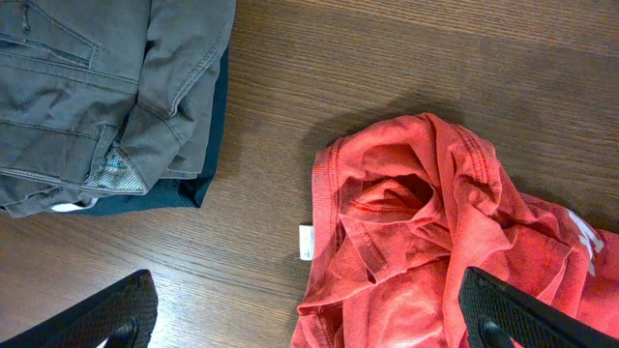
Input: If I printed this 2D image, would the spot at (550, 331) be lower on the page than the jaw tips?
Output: yes
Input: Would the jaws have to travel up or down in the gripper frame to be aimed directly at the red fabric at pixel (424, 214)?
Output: down
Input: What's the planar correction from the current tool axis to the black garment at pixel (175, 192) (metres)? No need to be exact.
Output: left 0.11 m, down 0.05 m
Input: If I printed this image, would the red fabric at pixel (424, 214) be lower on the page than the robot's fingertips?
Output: no
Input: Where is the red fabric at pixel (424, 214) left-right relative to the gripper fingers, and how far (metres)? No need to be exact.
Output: right 0.09 m
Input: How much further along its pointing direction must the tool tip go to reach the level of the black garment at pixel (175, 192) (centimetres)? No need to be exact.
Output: about 15 cm
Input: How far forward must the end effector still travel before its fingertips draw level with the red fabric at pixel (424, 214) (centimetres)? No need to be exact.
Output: about 14 cm
